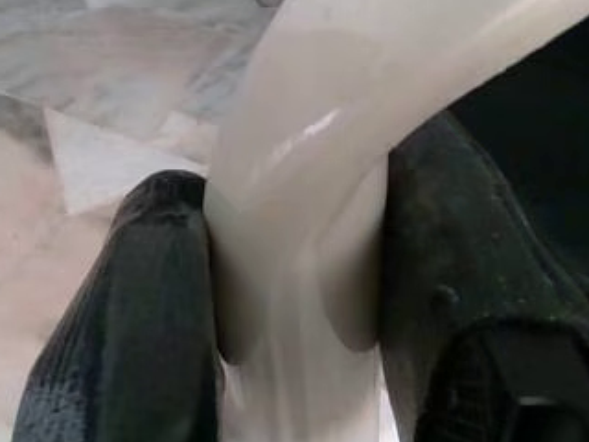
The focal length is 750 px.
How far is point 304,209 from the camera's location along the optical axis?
69 millimetres

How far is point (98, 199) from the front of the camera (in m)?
1.120

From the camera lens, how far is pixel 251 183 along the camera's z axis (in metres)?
0.071

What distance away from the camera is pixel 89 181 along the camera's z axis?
114.3 centimetres

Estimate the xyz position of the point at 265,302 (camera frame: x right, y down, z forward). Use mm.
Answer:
(-3, 9, 78)

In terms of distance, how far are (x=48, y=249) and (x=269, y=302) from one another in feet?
3.397

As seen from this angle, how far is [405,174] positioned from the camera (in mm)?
77

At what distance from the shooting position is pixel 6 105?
1.266 meters

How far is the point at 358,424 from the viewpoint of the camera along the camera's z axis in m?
0.101

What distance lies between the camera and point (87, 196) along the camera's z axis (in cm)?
112.2

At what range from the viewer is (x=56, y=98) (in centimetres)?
127.8

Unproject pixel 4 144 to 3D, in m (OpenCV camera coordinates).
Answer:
(-0.483, -0.127, 1.201)

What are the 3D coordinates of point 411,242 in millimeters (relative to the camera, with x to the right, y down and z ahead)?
(11, 2, 71)

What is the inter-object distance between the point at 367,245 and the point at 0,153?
1.217 meters
